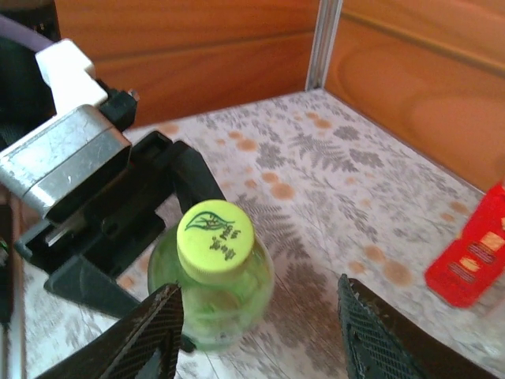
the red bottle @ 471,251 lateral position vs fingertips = Right: 0.24 m
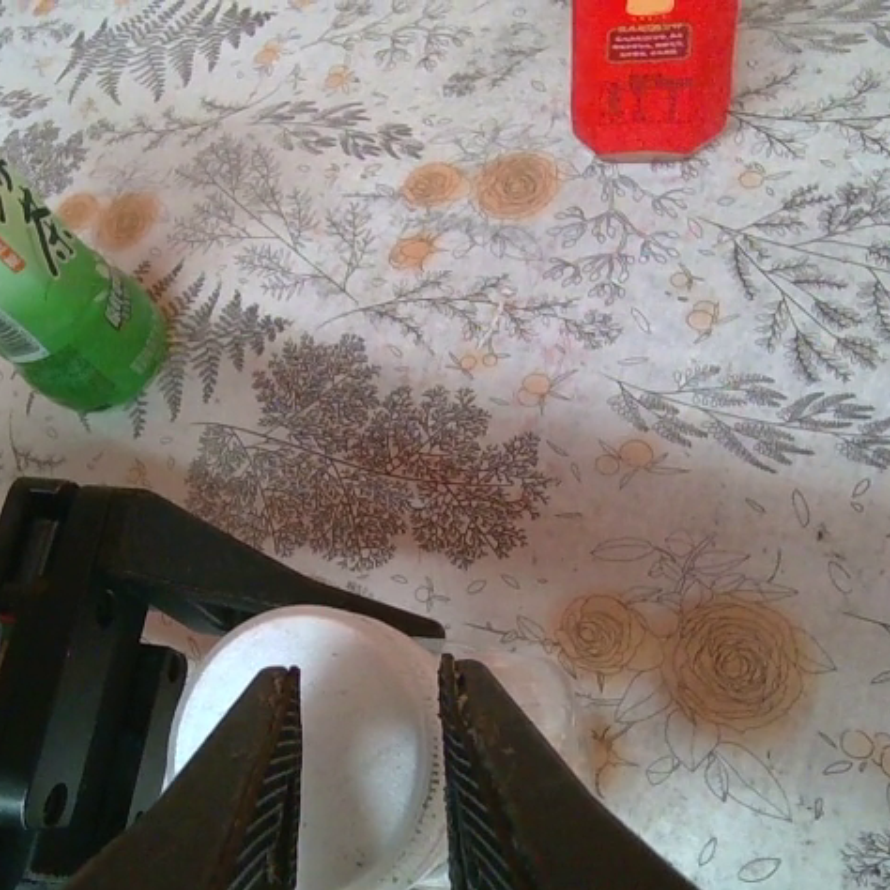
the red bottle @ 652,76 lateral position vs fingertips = Right: 0.11 m
